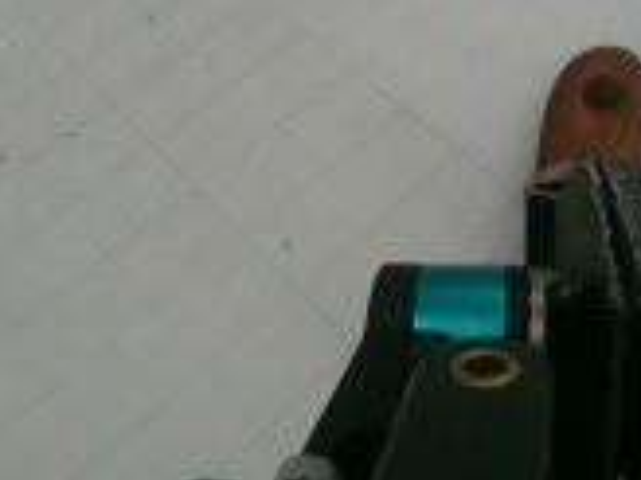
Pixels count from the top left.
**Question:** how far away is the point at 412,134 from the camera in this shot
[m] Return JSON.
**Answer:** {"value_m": 0.196}

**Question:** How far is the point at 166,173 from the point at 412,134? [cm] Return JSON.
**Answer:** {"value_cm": 5.8}

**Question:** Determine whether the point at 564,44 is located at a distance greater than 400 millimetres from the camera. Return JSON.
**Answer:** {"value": false}

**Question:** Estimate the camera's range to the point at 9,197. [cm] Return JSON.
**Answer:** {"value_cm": 21.7}

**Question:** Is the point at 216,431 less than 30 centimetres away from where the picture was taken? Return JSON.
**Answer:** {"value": true}

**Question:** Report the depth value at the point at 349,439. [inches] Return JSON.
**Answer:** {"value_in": 2.9}

